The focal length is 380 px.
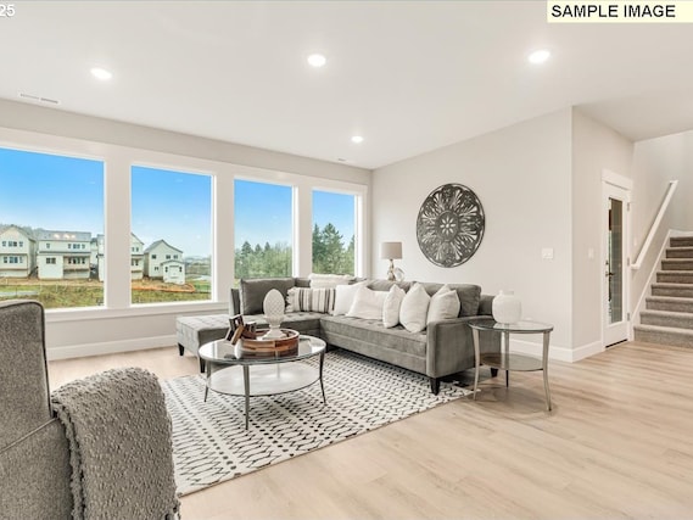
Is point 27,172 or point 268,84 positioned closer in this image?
point 268,84

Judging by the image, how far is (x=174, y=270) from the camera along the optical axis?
193 inches

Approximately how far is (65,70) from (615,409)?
5102 mm

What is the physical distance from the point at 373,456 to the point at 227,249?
378 cm

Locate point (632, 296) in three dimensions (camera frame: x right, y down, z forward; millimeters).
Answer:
(3880, 495, 5074)

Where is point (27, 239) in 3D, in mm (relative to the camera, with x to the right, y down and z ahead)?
(-3418, -222, 4045)

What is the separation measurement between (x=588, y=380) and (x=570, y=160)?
7.23 feet

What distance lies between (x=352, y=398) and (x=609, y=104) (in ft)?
12.7

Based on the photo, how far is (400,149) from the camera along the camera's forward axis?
552 centimetres

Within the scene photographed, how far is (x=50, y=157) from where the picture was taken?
418 cm

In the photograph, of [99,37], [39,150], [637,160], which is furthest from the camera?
[637,160]

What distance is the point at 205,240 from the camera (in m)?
5.11

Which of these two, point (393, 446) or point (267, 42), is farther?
point (267, 42)

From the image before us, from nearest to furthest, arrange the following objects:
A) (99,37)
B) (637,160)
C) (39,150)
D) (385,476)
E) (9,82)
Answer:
(385,476) < (99,37) < (9,82) < (39,150) < (637,160)

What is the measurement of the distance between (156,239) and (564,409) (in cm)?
468

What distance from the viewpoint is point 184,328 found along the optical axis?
12.7 ft

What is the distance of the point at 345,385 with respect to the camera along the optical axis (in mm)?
3197

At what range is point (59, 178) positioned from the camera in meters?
4.22

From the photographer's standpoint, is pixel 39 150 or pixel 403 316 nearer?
pixel 403 316

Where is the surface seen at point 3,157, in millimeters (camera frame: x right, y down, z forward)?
(-3578, -1066, 3934)

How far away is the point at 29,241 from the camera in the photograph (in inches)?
160

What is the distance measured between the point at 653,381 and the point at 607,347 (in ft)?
4.31

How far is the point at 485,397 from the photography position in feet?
9.62
